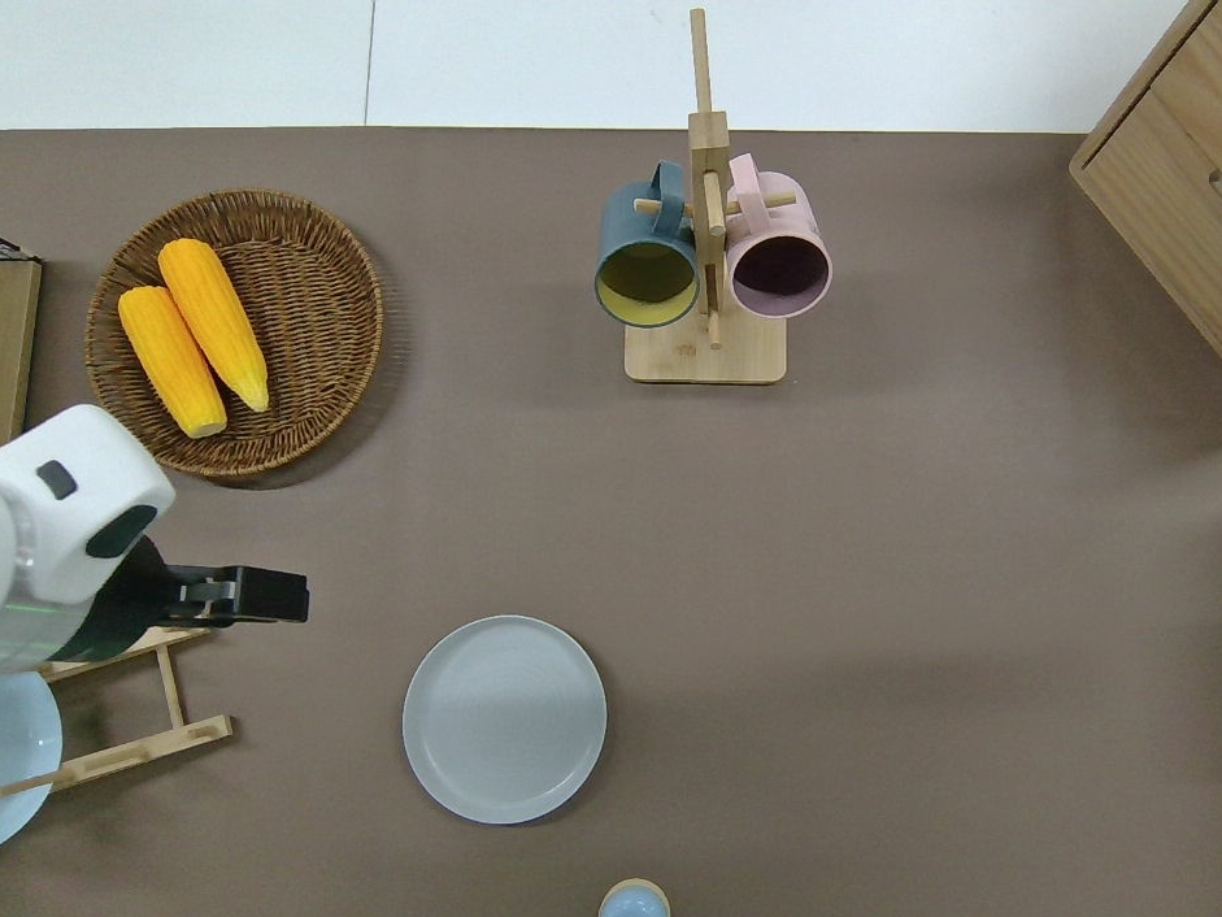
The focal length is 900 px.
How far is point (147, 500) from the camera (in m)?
0.42
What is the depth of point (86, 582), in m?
0.41
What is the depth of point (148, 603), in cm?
47.0
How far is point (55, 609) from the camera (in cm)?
40.7
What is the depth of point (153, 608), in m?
0.47
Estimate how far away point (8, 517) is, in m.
0.39
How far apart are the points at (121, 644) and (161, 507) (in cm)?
9.4
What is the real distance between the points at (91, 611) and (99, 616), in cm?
0.5
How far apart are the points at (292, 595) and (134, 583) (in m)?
0.09
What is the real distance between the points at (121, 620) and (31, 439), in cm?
9.9
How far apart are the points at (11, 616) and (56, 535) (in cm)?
3.7
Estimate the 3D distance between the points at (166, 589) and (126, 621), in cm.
2.7
